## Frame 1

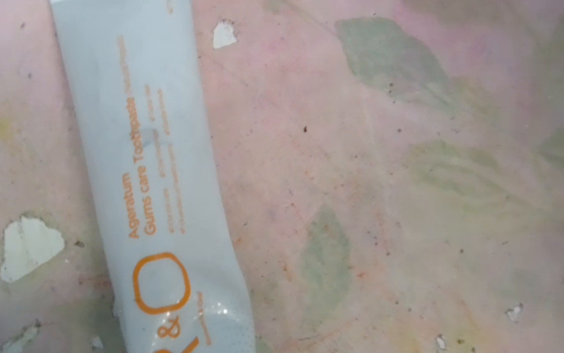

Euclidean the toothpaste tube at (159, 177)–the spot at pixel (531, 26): 16.4 cm
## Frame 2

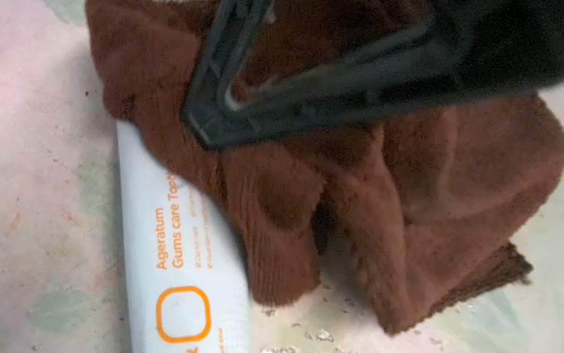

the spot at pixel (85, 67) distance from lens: 13.7 cm
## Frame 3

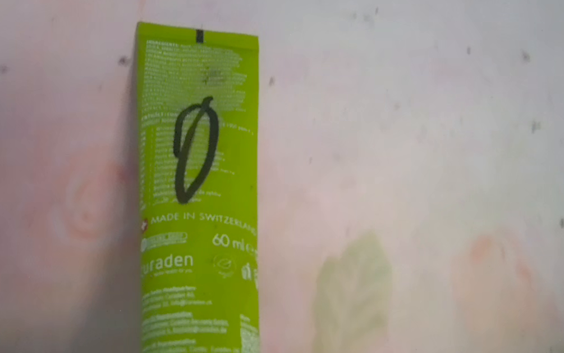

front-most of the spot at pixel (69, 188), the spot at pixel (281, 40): the spot at pixel (69, 188)
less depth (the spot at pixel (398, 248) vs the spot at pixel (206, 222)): the spot at pixel (206, 222)
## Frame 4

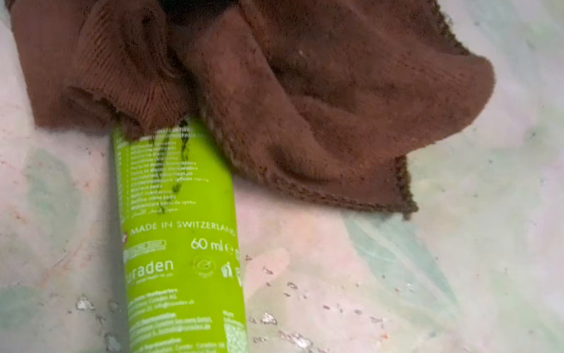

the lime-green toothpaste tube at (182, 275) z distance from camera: 9.0 cm
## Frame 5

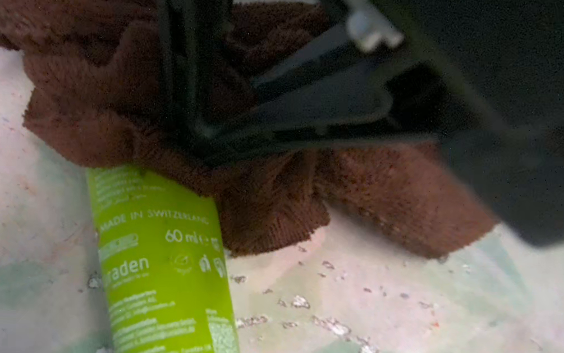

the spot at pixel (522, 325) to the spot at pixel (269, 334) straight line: 7.3 cm
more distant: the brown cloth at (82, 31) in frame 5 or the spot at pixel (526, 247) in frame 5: the spot at pixel (526, 247) in frame 5
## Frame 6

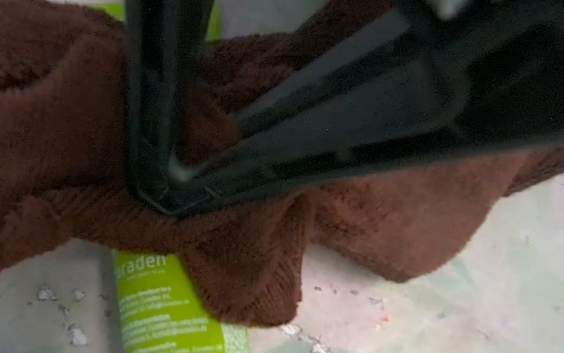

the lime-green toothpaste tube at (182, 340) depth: 7.8 cm
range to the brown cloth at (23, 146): 6.6 cm
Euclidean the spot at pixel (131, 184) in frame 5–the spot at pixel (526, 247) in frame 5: 11.8 cm
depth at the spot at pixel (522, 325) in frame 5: 12.0 cm
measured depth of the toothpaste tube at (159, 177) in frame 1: 10.9 cm
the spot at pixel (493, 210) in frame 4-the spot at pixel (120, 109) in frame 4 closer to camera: the spot at pixel (120, 109) in frame 4
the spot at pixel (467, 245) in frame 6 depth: 12.8 cm
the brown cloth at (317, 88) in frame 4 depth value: 13.9 cm
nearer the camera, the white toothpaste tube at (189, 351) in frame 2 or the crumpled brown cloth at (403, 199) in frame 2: the white toothpaste tube
